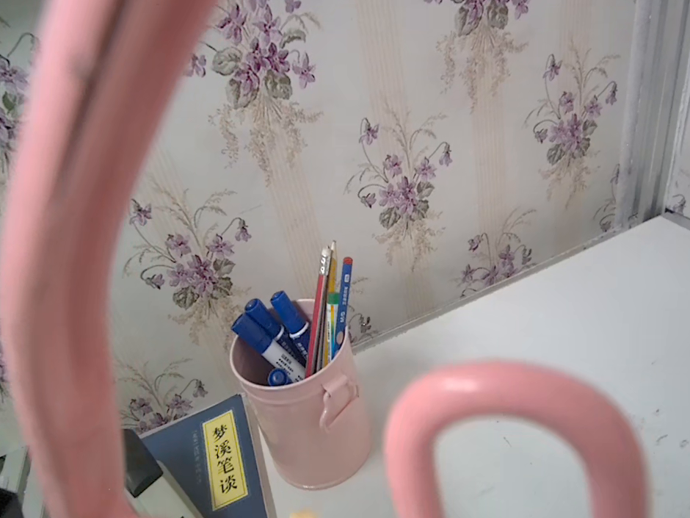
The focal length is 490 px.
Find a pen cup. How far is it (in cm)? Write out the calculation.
Pixel: (313, 418)
Opposite edges: (255, 418), (362, 392)
Size in pixels = √((362 - 255)² + (418 - 392)²) = 110 px
Real size ≈ 8.3 cm
Depth = focal length × real size / size in pixels = 490 × 8.3 / 110 = 37.0 cm
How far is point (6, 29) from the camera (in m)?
0.368
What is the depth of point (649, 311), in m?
0.484
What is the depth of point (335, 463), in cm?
39.5
